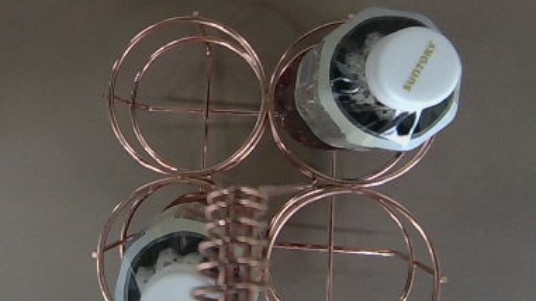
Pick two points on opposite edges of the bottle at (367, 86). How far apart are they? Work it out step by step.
Physical span ≈ 6.4 cm
Opposite edges: (366, 147), (369, 8)
Apparent span = √((369 − 366)² + (147 − 8)²) = 139 px
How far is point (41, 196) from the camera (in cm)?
49.9
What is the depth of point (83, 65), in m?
0.487
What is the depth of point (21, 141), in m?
0.500
